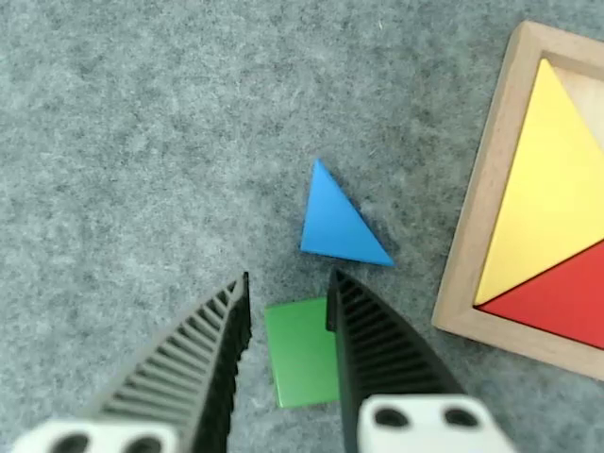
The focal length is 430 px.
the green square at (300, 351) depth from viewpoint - 15.0 cm.
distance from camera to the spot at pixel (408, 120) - 16.9 cm.
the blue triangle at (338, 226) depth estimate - 15.6 cm.
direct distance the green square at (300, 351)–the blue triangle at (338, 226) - 4.6 cm.
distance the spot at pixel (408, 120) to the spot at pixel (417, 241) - 4.8 cm.
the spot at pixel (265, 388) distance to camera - 15.8 cm.
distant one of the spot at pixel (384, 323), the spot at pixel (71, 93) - The spot at pixel (71, 93).
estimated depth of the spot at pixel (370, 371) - 8.9 cm.
